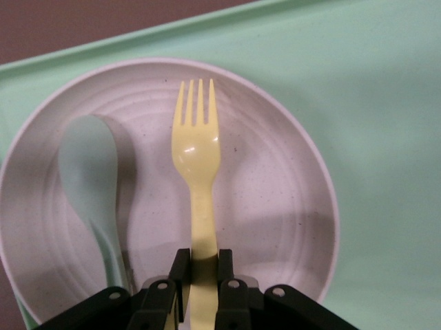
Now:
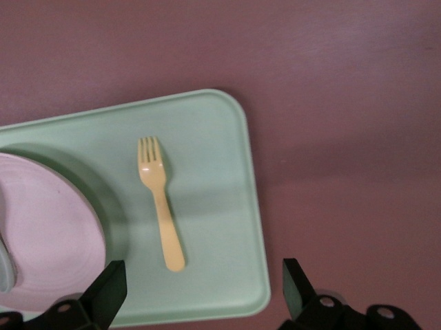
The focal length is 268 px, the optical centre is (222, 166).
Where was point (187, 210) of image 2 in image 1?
out of view
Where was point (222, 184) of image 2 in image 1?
out of view
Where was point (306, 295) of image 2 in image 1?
on the gripper
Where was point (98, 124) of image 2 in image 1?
[321, 23]
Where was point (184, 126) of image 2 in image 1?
out of view
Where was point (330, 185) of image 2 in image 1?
out of view
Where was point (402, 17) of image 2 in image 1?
out of view
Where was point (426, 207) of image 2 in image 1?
out of view
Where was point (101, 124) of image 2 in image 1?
[327, 23]
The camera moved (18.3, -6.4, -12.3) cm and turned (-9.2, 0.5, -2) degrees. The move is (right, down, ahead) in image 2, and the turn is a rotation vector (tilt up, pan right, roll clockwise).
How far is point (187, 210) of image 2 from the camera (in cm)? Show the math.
Match in image 1: out of view, so can't triangulate
Depth ~ 28.7 cm
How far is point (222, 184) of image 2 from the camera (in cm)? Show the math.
Match in image 1: out of view, so can't triangulate
Depth ~ 27.6 cm
